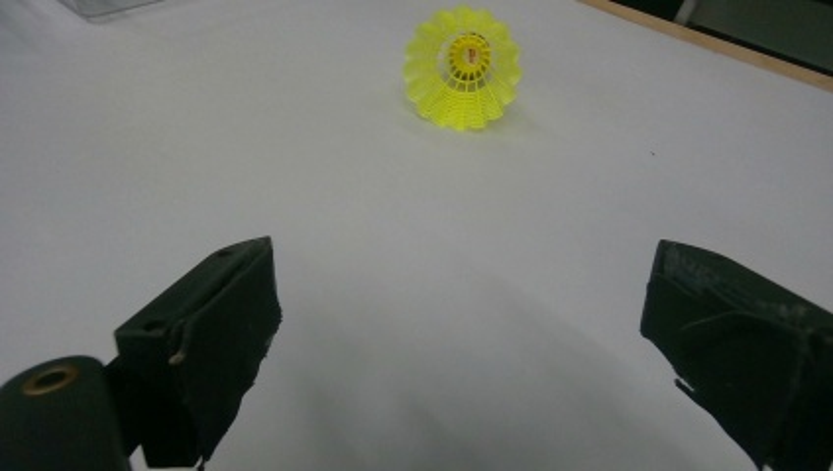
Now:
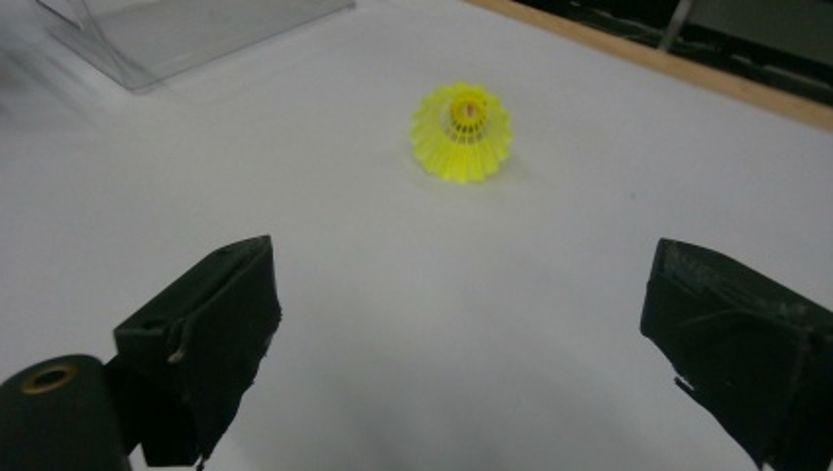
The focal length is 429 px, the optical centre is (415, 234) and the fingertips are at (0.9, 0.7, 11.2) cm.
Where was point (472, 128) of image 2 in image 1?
[473, 76]
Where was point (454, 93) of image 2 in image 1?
[455, 27]
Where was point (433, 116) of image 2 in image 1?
[429, 54]
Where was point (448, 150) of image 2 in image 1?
[446, 95]
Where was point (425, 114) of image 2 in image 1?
[421, 49]
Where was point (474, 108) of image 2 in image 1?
[476, 54]
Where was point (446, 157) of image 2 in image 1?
[444, 104]
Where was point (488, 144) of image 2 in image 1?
[491, 90]
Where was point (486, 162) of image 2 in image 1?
[488, 110]
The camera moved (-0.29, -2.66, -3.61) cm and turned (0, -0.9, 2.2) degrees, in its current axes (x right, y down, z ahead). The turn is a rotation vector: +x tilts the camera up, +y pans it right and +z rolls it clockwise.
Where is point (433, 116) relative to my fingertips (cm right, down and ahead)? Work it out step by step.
In image 1: (429, 54)
Lens distortion: small
Without the rotation = (429, 54) rotated by (0, 0.9, -2.2) degrees = (429, 53)
Disparity in y = 53 − 116 = -63 px
Pixels from centre = 53 − 234 = -181 px
Depth = (focal length × move down − pixels from centre × move ahead) ÷ disparity = (429 × (-2.66) − (-181) × (-3.61)) ÷ (-63) = (-1141.14 − 653.41) ÷ (-63) = -1794.55 ÷ (-63) = 28.5 cm
Right of the camera = (x − centre x) × depth ÷ focal length = (433 − 415) × 28.5 ÷ 429 = 1.2 cm
Down from the camera = (y − centre y) × depth ÷ focal length = (116 − 234) × 28.5 ÷ 429 = -7.8 cm
Offset = (right, down, depth) − fingertips = (1.2, -7.8, 28.5) − (0.9, 0.7, 11.2) = (0.3, -8.5, 17.3) cm
Between the fingers? no
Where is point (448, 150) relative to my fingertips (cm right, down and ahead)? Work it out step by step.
In image 1: (446, 95)
Lens distortion: small
Without the rotation = (446, 95) rotated by (0, 0.9, -2.2) degrees = (447, 94)
Disparity in y = 94 − 150 = -56 px
Pixels from centre = 94 − 234 = -140 px
Depth = (focal length × move down − pixels from centre × move ahead) ÷ disparity = (429 × (-2.66) − (-140) × (-3.61)) ÷ (-56) = (-1141.14 − 505.4) ÷ (-56) = -1646.54 ÷ (-56) = 29.4 cm
Right of the camera = (x − centre x) × depth ÷ focal length = (448 − 415) × 29.4 ÷ 429 = 2.3 cm
Down from the camera = (y − centre y) × depth ÷ focal length = (150 − 234) × 29.4 ÷ 429 = -5.8 cm
Offset = (right, down, depth) − fingertips = (2.3, -5.8, 29.4) − (0.9, 0.7, 11.2) = (1.4, -6.5, 18.2) cm
Between the fingers? no
